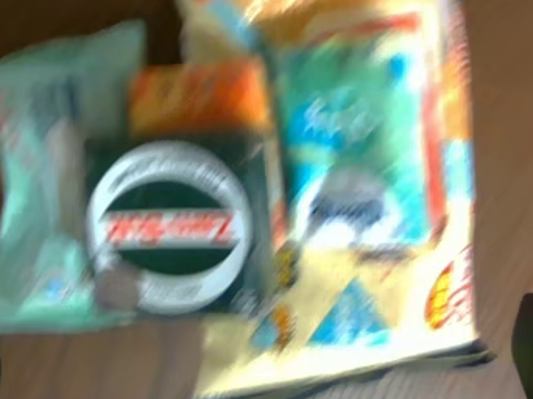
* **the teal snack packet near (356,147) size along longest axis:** 7.8 cm
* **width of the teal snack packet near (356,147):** 5.2 cm
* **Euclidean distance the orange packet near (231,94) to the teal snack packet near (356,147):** 5.0 cm
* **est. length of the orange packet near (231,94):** 5.2 cm
